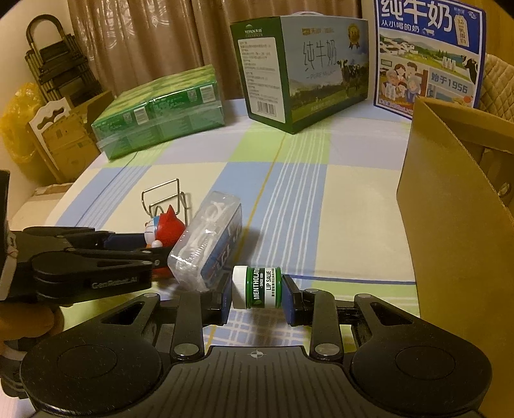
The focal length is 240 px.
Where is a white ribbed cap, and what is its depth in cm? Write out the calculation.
Location: (241, 301)
Opposite edges: (238, 308), (239, 265)
Apparent span = √((239 − 238)² + (308 − 265)²) = 43 px
Real span ≈ 2.5 cm
Distance = focal length × real span ÷ apparent span = 240 × 2.5 ÷ 43 = 14.0 cm
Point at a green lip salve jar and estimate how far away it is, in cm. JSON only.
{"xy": [256, 286], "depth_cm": 13.4}
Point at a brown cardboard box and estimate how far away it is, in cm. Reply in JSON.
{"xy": [456, 187], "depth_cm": 11.6}
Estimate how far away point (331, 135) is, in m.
0.373
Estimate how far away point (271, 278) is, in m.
0.136
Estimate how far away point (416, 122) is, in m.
0.175
